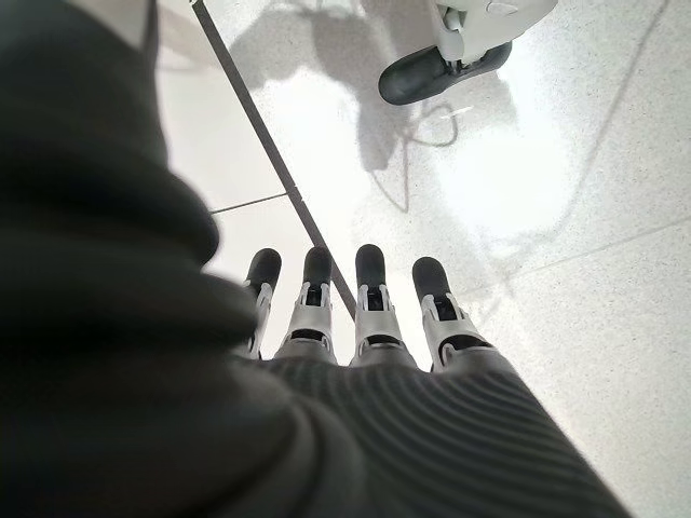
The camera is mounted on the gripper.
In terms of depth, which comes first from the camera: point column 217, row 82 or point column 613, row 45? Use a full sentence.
Measured from the camera, the closer of point column 217, row 82 and point column 613, row 45 is point column 613, row 45.
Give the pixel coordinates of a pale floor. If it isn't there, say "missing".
column 561, row 217
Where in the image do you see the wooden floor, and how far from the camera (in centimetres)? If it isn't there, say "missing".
missing
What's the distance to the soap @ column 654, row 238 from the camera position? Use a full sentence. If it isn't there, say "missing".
missing
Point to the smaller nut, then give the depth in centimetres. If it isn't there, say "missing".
missing
